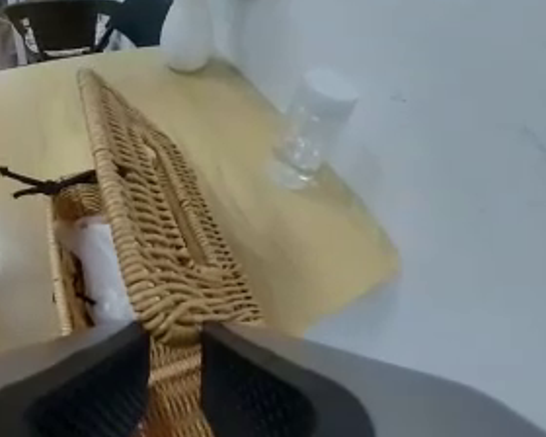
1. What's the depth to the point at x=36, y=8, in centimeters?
About 67.3 cm.
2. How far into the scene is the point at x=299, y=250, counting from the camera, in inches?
About 14.4 in.
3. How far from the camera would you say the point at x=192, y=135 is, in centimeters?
About 41.5 cm.
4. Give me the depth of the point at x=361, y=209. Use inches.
About 17.0 in.
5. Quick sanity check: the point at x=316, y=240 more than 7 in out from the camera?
Yes.
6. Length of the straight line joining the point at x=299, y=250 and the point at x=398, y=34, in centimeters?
About 28.2 cm.
